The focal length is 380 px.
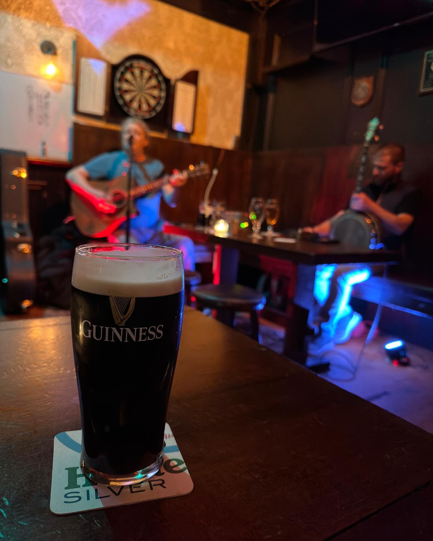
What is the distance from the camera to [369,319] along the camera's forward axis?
2012 millimetres

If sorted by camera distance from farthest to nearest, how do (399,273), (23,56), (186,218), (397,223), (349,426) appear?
1. (186,218)
2. (23,56)
3. (397,223)
4. (399,273)
5. (349,426)

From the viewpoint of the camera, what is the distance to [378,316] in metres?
1.89

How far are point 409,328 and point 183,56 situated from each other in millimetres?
3270

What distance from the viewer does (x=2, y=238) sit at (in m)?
2.31

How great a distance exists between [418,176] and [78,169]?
2.45 metres

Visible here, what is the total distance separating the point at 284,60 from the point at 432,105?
127cm

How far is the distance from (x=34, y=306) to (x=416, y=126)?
2.46m

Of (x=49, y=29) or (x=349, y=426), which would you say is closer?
(x=349, y=426)

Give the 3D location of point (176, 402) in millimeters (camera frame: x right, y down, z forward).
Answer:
(-50, 164, 472)

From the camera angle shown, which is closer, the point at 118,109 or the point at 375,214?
the point at 375,214

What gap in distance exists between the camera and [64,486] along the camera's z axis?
1.04ft

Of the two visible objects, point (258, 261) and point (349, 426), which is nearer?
point (349, 426)

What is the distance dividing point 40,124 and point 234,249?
209 cm

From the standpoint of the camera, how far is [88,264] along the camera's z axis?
13.1 inches

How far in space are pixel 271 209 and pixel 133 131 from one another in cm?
176

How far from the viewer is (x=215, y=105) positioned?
393cm

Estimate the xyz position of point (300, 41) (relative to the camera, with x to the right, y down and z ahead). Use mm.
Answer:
(332, -901, 1498)

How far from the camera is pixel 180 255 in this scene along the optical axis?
14.6 inches

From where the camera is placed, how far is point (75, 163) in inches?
126

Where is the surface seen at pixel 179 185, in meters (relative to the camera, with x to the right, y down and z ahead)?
(-0.30, -0.69, 3.10)

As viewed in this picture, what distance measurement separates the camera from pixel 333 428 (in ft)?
1.42

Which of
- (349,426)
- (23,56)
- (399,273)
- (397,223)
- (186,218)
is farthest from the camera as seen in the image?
(186,218)
